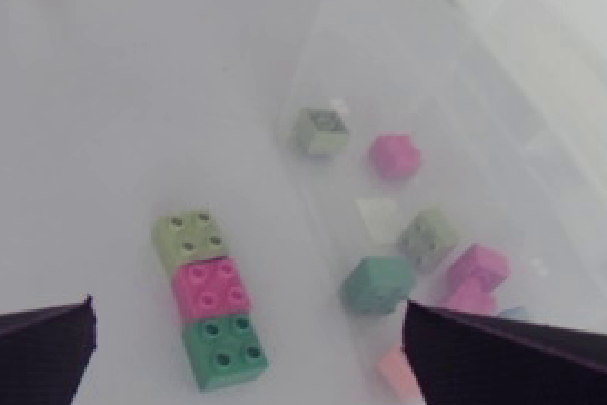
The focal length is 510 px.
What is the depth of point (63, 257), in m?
0.256
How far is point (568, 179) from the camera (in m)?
0.139
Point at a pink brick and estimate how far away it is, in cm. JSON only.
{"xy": [210, 290], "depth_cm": 25.2}
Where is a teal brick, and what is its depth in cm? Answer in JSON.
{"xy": [223, 348], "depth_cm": 23.2}
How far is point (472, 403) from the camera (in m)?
0.073
